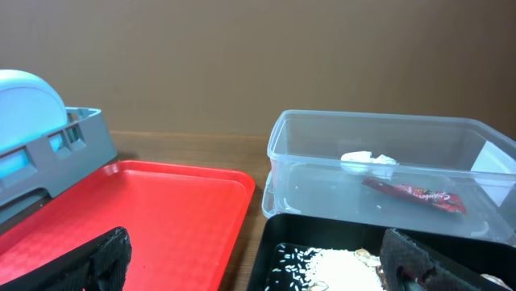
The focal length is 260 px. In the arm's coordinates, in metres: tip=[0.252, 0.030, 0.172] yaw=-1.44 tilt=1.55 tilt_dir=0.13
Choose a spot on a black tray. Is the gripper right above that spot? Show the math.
Black tray: pixel (488, 257)
Where the gripper would land: below the picture
Offset right in the picture ≈ 0.242 m
Offset up in the picture ≈ 0.129 m
Picture right, in the arm's axes = (cos(yaw), sin(yaw)) = (cos(-1.44), sin(-1.44)) = (0.130, -0.991)
Picture up, in the arm's axes = (-sin(yaw), cos(yaw)) = (0.991, 0.130)
Move = offset right × picture right + offset up × picture up = 0.242 × (0.130, -0.991) + 0.129 × (0.991, 0.130) = (0.159, -0.223) m
Target = tip + move = (0.252, 0.030) + (0.159, -0.223) = (0.411, -0.193) m
Distance to move = √(0.159² + (-0.223)²) = 0.274 m
Lined up (within 0.02 m)? 0.274 ≥ 0.02, so no
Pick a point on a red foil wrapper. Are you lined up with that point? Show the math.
Red foil wrapper: pixel (443, 200)
Where the gripper would land: below the picture
Offset right in the picture ≈ 0.222 m
Offset up in the picture ≈ 0.185 m
Picture right, in the arm's axes = (cos(yaw), sin(yaw)) = (cos(-1.44), sin(-1.44)) = (0.130, -0.991)
Picture up, in the arm's axes = (-sin(yaw), cos(yaw)) = (0.991, 0.130)
Move = offset right × picture right + offset up × picture up = 0.222 × (0.130, -0.991) + 0.185 × (0.991, 0.130) = (0.212, -0.196) m
Target = tip + move = (0.252, 0.030) + (0.212, -0.196) = (0.464, -0.166) m
Distance to move = √(0.212² + (-0.196)²) = 0.289 m
Lined up (within 0.02 m)? 0.289 ≥ 0.02, so no
